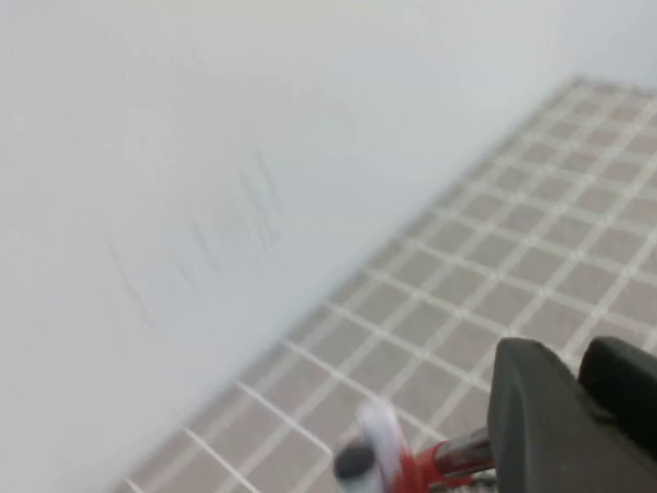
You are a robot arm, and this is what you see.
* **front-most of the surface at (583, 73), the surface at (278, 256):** the surface at (278, 256)
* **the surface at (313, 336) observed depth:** 503mm
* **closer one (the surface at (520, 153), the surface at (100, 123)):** the surface at (100, 123)
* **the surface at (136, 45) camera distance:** 332mm
